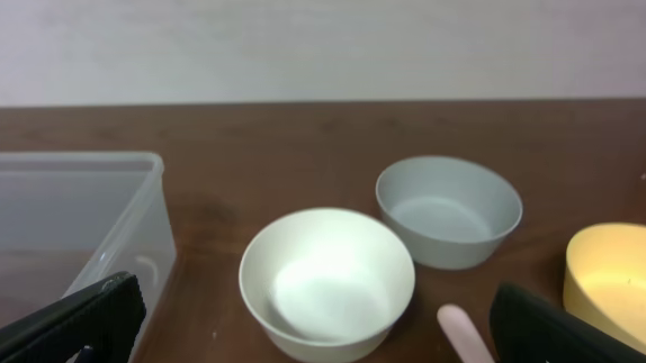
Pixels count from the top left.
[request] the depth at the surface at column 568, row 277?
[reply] About 26.4 centimetres
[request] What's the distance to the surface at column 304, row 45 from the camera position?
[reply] About 53.4 centimetres
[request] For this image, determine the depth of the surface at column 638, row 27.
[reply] About 52.2 centimetres
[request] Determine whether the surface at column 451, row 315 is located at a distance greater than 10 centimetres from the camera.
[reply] Yes
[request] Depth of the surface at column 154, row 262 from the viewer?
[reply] About 29.0 centimetres
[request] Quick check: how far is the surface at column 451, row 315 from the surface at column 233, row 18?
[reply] About 46.9 centimetres
